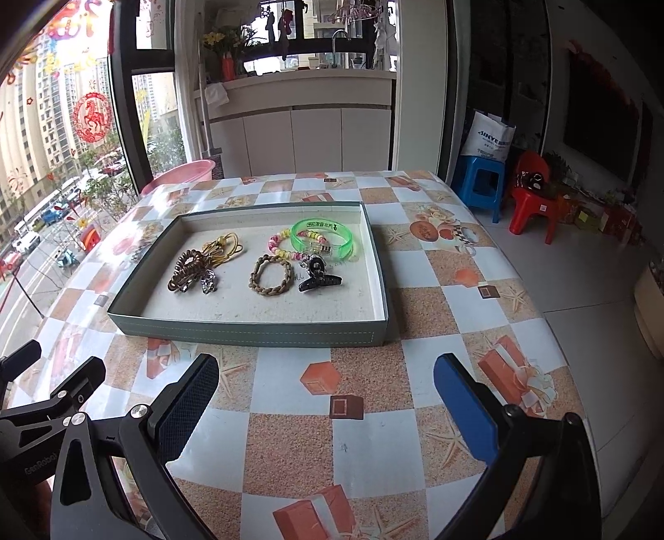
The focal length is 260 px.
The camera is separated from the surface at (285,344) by 0.22m.
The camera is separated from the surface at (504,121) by 1.06m.
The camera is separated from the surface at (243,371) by 0.20m.
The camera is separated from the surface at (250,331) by 0.20m.
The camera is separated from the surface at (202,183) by 0.54m.
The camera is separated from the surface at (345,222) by 0.36m.
